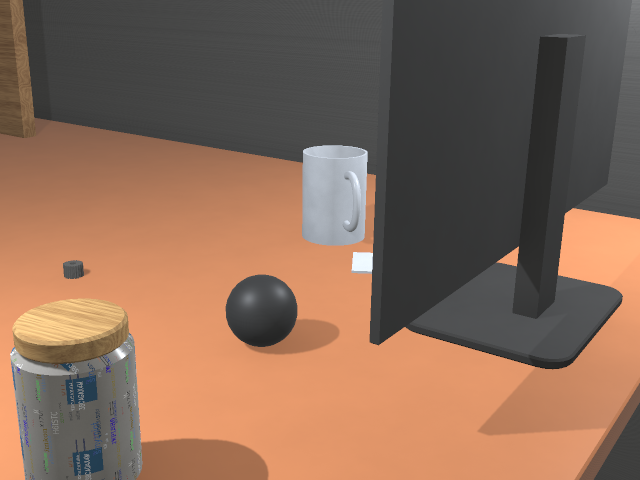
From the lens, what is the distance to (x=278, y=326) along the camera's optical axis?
2.275 ft

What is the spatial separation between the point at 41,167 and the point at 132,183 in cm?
21.7

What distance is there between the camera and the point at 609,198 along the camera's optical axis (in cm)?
116.2

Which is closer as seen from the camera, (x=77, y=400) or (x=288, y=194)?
(x=77, y=400)

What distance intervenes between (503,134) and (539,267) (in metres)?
0.153

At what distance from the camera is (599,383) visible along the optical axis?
66.6cm

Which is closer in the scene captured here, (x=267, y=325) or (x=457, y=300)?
(x=267, y=325)

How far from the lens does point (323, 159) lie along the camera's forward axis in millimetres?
974

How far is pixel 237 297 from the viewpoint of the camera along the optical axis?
2.286 feet

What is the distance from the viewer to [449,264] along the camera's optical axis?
2.060ft

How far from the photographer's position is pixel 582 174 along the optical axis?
90.7cm

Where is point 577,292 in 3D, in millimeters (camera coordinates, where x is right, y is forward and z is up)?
(278, 837, -57)

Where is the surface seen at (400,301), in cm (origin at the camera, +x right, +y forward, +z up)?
(5.9, 56.5, -4.5)

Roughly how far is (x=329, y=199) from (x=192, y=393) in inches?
16.11

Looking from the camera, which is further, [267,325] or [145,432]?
[267,325]

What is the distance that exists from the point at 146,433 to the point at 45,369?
140 millimetres

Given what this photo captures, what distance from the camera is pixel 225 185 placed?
4.259 feet

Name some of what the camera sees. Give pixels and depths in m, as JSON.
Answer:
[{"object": "mug", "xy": [334, 194], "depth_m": 0.986}, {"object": "gear", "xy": [73, 269], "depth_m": 0.878}]
